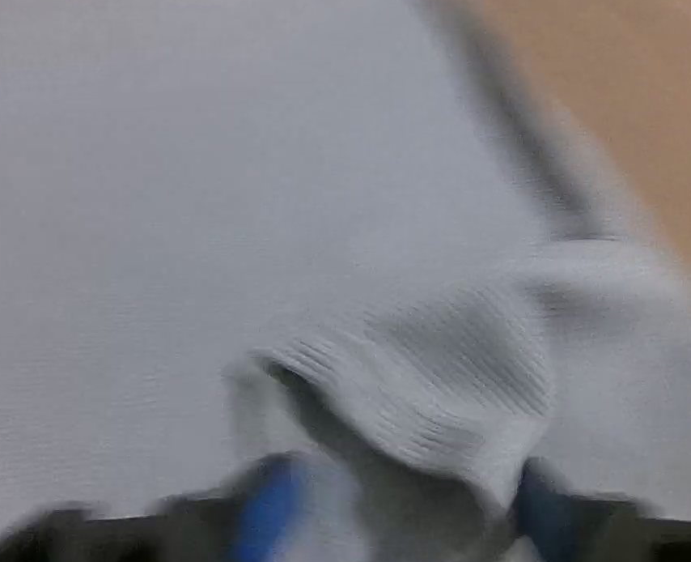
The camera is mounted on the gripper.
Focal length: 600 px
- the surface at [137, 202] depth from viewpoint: 19 cm
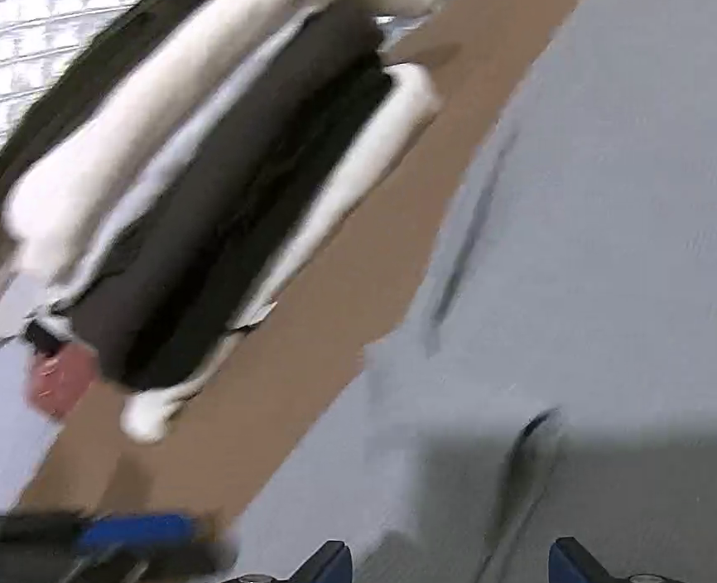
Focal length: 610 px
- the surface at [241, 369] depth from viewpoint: 44 cm
